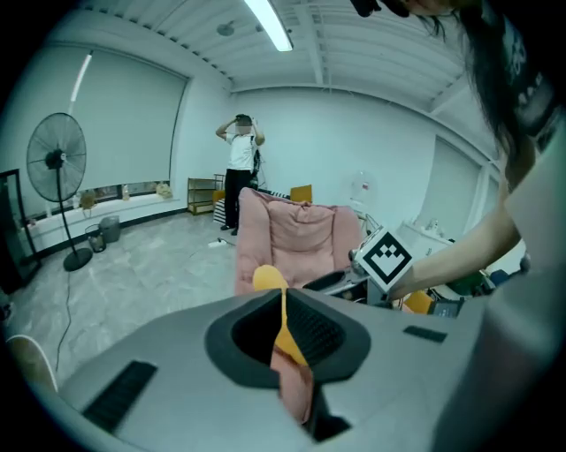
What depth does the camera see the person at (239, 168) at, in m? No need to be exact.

1.66m, roughly.

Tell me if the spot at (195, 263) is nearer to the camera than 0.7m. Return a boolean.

false

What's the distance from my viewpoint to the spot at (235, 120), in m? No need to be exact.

Close to 1.48m.

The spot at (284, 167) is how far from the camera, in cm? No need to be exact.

I'd say 227cm.

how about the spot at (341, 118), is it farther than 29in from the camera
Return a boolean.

true

